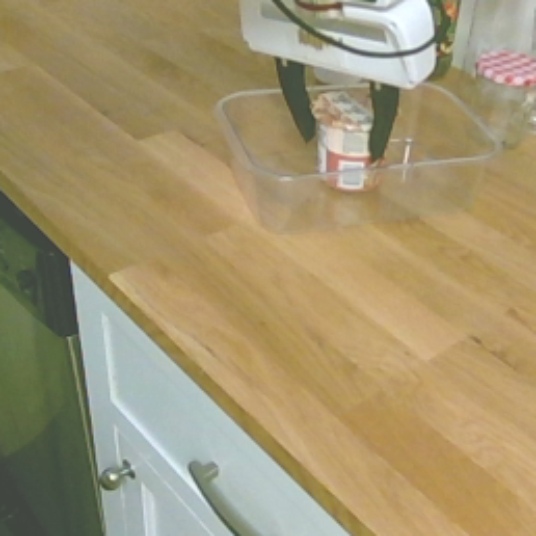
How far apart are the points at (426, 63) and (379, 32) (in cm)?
4.9
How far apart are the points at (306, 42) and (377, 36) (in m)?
0.080
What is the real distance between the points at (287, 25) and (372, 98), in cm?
10.3
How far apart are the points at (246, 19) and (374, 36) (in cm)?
14.6
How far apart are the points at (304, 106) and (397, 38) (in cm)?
16.2
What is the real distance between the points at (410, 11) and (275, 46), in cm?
15.9
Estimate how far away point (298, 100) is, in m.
0.820
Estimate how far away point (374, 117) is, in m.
0.773
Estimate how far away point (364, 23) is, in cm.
70.8
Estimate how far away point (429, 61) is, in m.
0.712
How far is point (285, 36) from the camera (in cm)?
76.7
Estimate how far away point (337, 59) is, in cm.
74.6
